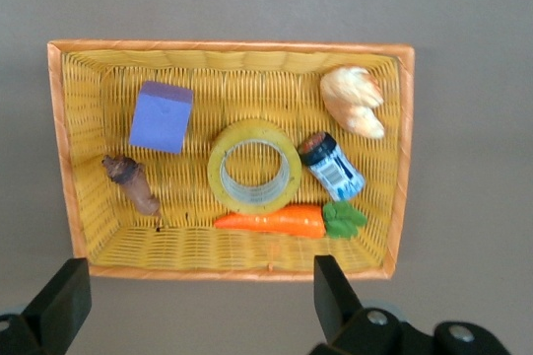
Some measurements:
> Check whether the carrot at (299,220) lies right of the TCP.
Yes
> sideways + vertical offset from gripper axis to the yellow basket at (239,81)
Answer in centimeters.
Right 2.9 cm, up 7.5 cm
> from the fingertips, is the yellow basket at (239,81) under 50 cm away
Yes
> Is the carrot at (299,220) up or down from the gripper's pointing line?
Down
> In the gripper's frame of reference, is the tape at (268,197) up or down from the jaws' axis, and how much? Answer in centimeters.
Down 6.6 cm
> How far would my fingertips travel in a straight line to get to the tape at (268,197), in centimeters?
Roughly 31.0 cm
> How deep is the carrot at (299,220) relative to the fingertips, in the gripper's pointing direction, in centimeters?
Roughly 30.7 cm
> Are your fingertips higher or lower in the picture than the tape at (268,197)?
Lower
